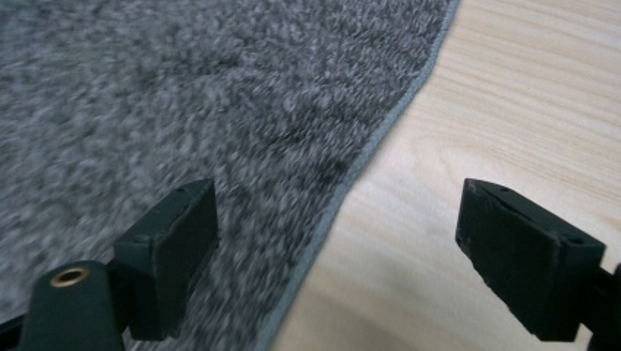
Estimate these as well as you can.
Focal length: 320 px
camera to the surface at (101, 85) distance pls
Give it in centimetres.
It's about 16.0 centimetres away.

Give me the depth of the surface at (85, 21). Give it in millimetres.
It's roughly 181 millimetres from the lens.

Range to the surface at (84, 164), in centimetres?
13.1 centimetres.

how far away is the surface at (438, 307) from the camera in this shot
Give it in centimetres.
About 11.7 centimetres from the camera.

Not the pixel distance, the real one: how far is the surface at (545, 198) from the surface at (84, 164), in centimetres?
Roughly 19.4 centimetres.

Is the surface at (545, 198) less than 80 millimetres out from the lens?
No

